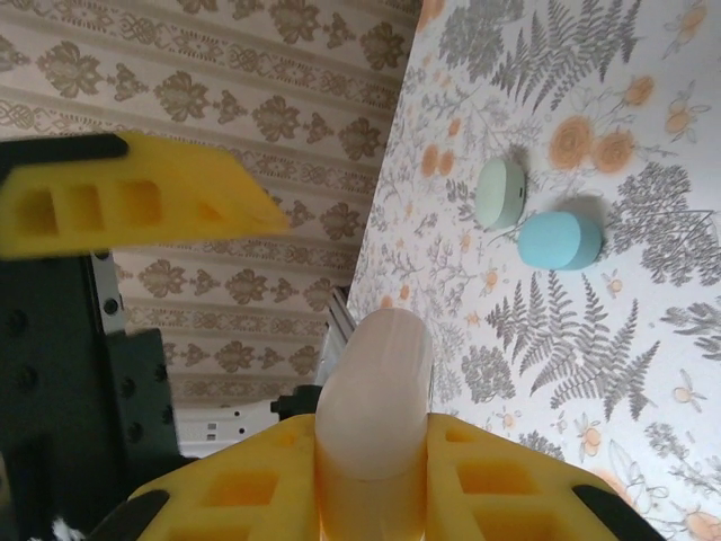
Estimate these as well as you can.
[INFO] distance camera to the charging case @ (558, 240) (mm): 299
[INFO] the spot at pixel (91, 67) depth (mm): 572
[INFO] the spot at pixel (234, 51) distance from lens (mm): 616
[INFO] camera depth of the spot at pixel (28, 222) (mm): 99
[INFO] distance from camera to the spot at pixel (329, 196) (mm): 740
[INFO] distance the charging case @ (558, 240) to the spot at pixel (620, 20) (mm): 158
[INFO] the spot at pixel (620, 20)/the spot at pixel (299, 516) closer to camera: spot at pixel (299, 516)
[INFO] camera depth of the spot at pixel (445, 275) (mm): 469
